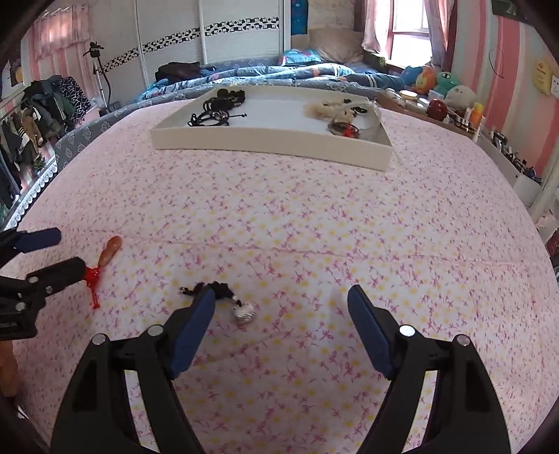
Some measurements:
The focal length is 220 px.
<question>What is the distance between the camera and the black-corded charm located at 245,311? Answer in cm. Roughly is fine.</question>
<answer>13 centimeters</answer>
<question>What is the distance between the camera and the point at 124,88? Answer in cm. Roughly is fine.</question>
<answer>201 centimeters</answer>
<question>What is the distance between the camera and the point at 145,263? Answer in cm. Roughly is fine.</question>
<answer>15 centimeters</answer>
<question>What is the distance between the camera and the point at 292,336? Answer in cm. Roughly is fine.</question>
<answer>12 centimeters</answer>
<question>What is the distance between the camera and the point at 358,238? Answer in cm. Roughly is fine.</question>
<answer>16 centimeters</answer>
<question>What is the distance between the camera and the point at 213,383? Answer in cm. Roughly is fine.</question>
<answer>10 centimeters</answer>
